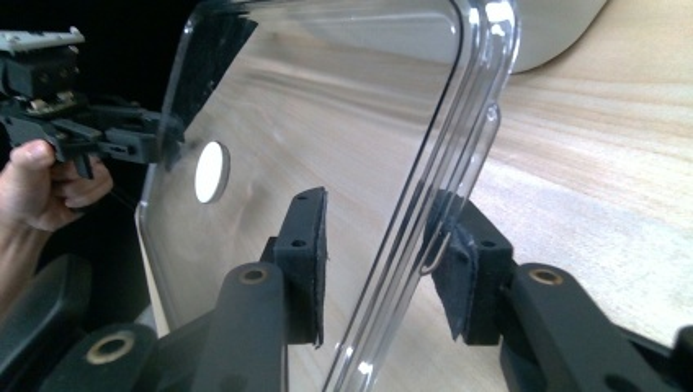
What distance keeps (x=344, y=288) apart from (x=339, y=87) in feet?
0.386

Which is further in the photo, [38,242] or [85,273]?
[38,242]

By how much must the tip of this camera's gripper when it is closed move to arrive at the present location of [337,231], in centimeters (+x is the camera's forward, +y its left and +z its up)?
(5.1, 1.3, -1.0)

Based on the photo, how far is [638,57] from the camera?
11.2 cm

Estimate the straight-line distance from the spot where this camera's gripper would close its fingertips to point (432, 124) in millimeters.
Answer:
55

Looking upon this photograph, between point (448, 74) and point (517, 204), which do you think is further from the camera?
point (448, 74)

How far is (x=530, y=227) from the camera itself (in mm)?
112

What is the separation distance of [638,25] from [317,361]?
0.164m

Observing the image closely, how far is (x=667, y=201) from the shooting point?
9.3cm

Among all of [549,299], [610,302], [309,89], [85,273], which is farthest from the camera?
[85,273]

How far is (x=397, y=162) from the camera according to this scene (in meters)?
0.155

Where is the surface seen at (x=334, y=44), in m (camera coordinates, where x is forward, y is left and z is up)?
(0.225, 0.007, 0.095)

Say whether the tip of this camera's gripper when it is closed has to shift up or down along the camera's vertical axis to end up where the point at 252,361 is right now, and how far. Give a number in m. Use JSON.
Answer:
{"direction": "down", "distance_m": 0.017}

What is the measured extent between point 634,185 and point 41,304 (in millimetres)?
342

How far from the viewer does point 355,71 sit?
0.201m

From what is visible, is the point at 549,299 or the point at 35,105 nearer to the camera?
the point at 549,299

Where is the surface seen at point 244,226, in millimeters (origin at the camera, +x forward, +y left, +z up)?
(211, 60, -19)

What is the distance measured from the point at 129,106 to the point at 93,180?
0.077m

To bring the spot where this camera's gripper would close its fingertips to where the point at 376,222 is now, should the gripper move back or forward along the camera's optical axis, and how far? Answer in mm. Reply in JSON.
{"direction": "forward", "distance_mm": 38}

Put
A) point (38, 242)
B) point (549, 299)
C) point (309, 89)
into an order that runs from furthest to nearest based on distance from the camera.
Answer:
point (38, 242)
point (309, 89)
point (549, 299)

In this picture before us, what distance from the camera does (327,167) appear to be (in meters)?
0.186

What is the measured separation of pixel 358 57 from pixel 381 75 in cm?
2.8

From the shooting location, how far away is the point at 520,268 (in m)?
0.069

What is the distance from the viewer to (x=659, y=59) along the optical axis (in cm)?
10.8

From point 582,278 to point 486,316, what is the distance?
0.047 meters

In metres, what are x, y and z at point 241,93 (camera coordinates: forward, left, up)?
(0.300, 0.088, 0.085)

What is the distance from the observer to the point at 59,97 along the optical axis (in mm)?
309
